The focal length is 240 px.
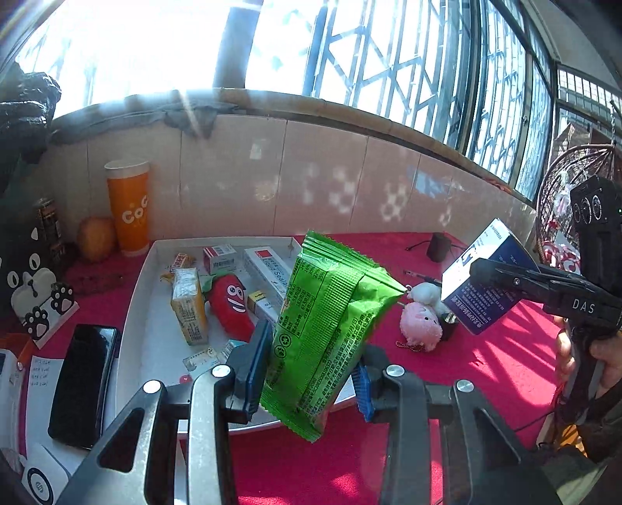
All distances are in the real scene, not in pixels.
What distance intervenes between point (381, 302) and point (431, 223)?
78.0 cm

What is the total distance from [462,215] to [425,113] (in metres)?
0.45

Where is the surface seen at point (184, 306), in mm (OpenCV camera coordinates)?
(-120, 42, 209)

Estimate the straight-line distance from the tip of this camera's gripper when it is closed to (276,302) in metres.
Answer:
0.16

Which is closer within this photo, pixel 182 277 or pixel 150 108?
pixel 182 277

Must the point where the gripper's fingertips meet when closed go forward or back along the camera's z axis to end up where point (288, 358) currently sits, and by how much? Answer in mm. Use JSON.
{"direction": "back", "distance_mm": 31}

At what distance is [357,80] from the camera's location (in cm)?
59.4

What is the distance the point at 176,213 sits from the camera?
408 millimetres

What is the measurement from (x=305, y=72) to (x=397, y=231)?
0.54 metres

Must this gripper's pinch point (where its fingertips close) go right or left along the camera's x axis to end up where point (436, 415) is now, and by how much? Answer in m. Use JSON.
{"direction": "right", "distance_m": 0.045}

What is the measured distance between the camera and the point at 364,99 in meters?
0.65

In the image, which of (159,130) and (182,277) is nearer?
(182,277)

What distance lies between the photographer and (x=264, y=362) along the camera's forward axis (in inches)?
3.72

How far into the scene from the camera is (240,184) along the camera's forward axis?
43.6 centimetres

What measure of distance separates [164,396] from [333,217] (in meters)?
0.54

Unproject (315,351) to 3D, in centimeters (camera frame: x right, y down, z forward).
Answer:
(0.3, 3.6, 9.2)

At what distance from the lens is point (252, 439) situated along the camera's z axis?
0.17 meters

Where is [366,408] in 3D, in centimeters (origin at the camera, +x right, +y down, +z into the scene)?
(2.0, 5.0, 7.0)

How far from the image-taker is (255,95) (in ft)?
1.22

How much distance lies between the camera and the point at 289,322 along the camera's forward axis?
0.10 m

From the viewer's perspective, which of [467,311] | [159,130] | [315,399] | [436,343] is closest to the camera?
[315,399]

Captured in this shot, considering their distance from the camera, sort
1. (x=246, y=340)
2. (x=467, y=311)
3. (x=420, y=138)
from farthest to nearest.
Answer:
(x=420, y=138) → (x=246, y=340) → (x=467, y=311)

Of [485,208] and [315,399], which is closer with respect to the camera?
[315,399]

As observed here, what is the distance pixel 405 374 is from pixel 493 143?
1.66m

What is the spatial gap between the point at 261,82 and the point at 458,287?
0.60 metres

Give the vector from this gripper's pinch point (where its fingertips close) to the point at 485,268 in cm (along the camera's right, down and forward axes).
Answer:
(12.6, -3.1, 0.5)

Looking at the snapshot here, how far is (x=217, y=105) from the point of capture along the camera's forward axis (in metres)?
0.34
